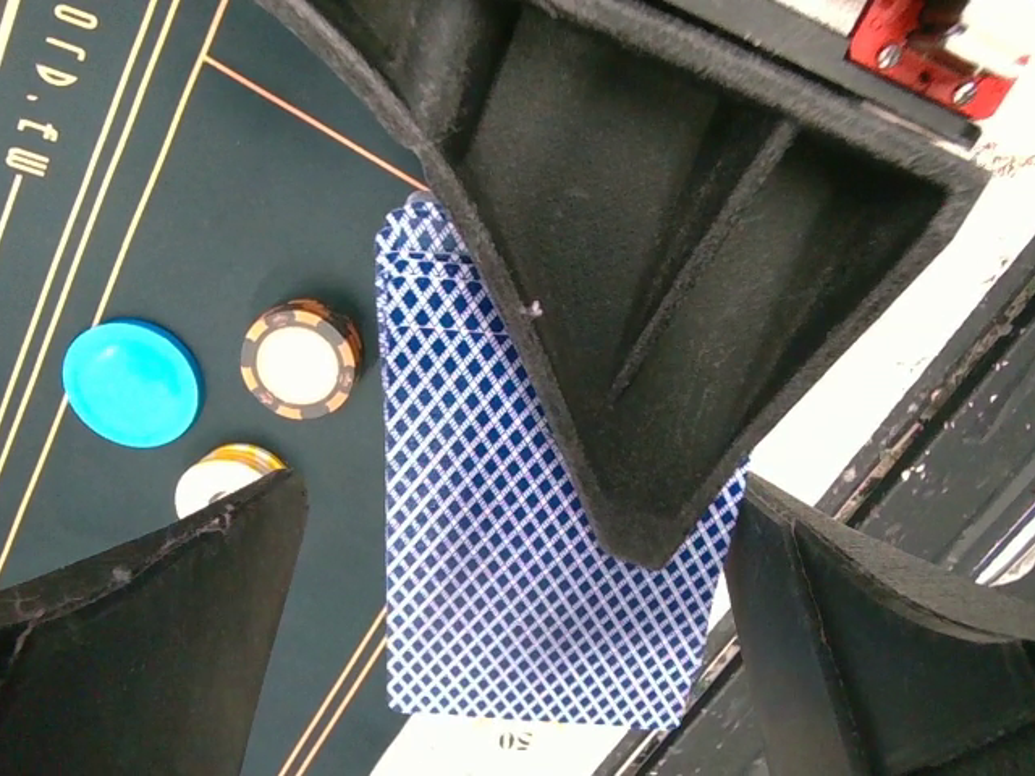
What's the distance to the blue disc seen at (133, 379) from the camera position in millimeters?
262 mm

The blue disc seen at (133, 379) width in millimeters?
52 mm

